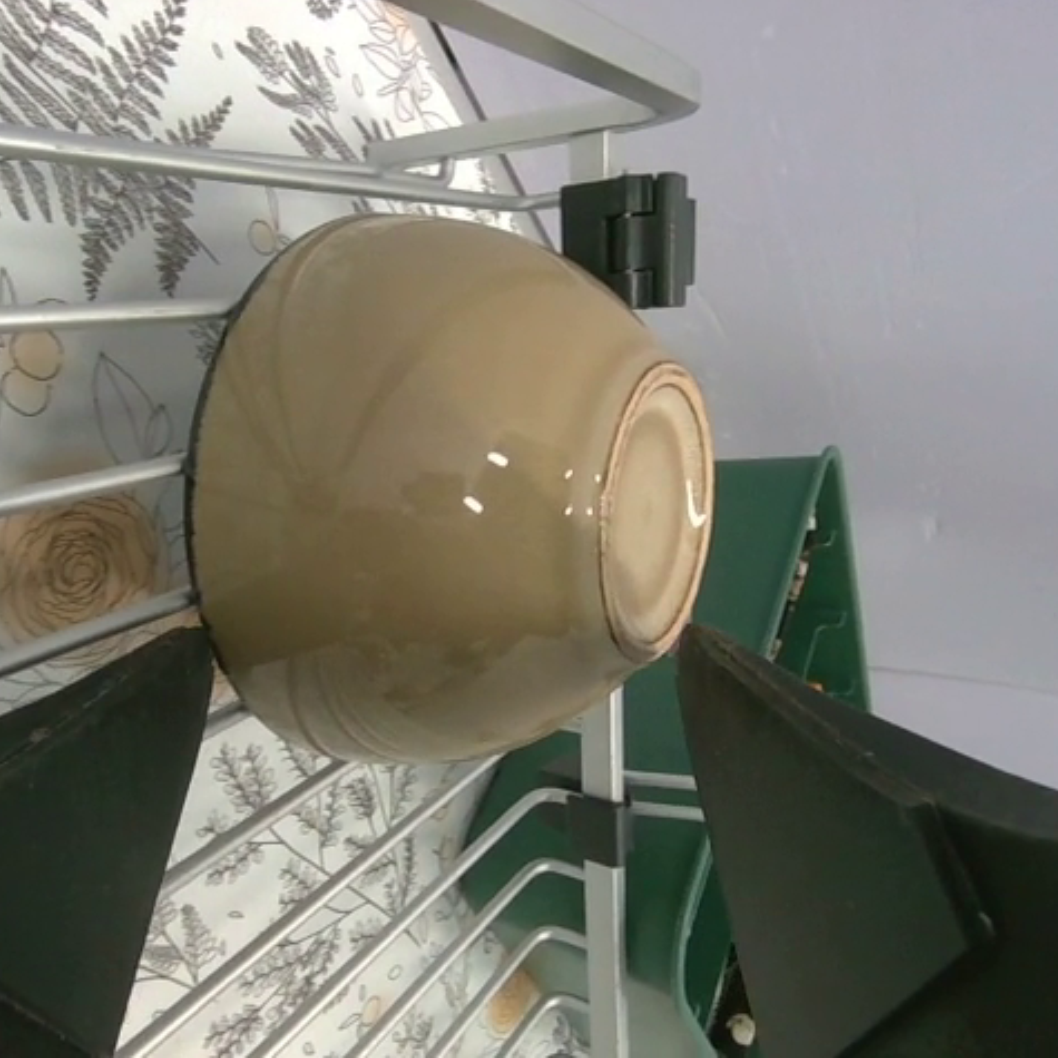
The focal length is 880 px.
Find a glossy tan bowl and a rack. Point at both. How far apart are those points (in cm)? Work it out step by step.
Glossy tan bowl: at (455, 477), depth ≈ 12.3 cm
Rack: at (540, 23), depth ≈ 13.4 cm
Difference in the image plane ≈ 7.2 cm
Depth difference = 13.4 − 12.3 = 1.1 cm
Distance = √(difference in the image plane² + depth difference²) = √(7.2² + 1.1²) = 7.3 cm
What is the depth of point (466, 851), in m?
0.282
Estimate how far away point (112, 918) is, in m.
0.107
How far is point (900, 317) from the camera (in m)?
0.350
